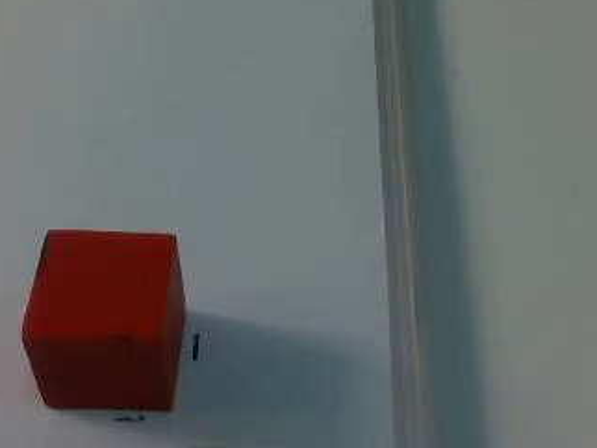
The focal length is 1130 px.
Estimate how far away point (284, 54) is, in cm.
56.1
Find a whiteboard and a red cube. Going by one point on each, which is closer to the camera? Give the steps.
Whiteboard: at (188, 87), depth ≈ 54.6 cm
Red cube: at (106, 313), depth ≈ 39.2 cm
Depths: 39.2 < 54.6
Answer: red cube
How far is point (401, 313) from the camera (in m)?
0.456
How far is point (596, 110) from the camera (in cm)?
53.8
